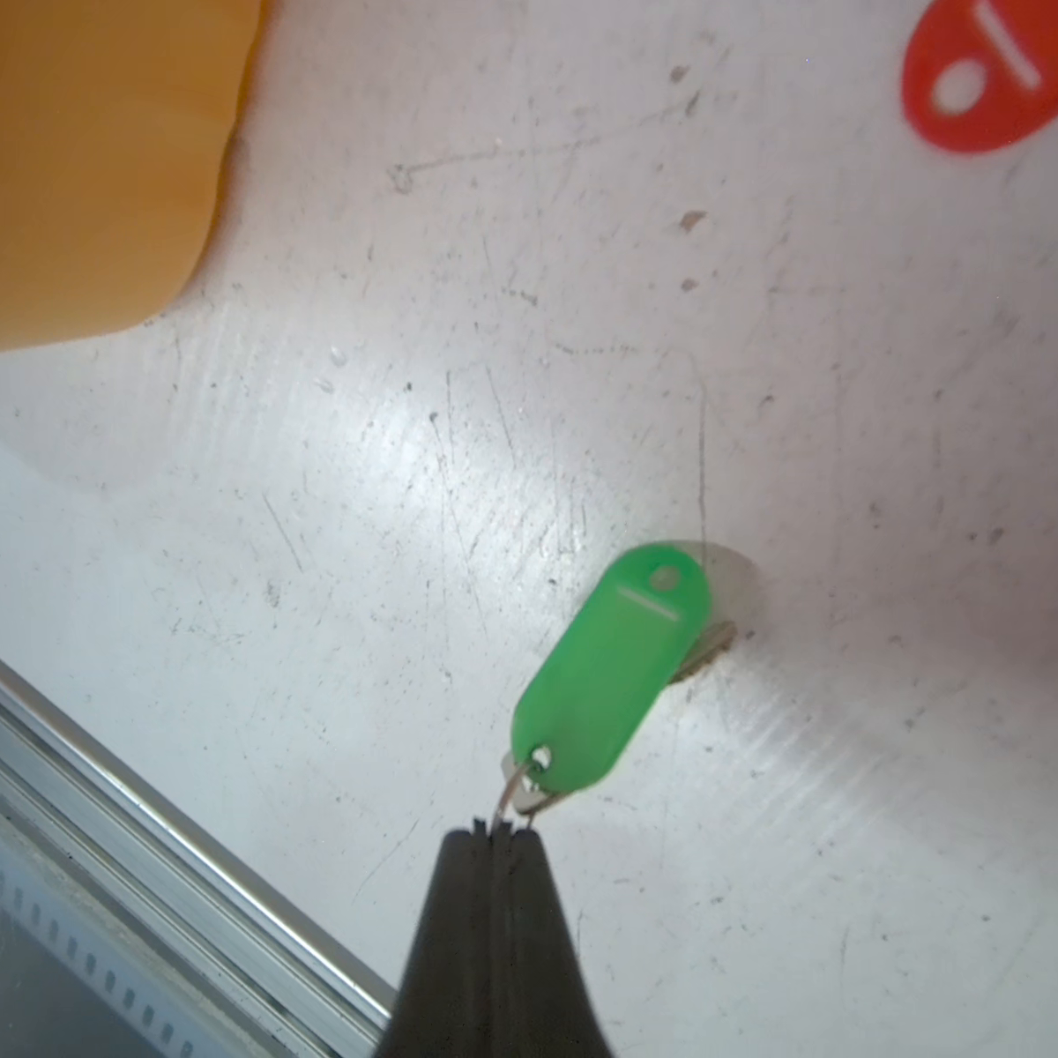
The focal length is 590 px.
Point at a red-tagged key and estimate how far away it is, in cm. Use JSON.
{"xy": [1000, 60], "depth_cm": 8.1}
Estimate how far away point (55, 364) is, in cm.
16.4
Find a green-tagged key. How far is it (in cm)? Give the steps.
Position in the image: (635, 629)
Edges: (562, 636), (654, 699)
Apparent span = sqrt((654 - 562)**2 + (699 - 636)**2) = 112 px
Real span ~ 2.1 cm
Distance from the camera = focal length * real span / apparent span = 590 * 2.1 / 112 = 11.1 cm
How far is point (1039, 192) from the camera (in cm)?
8.7
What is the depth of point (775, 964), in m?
0.142
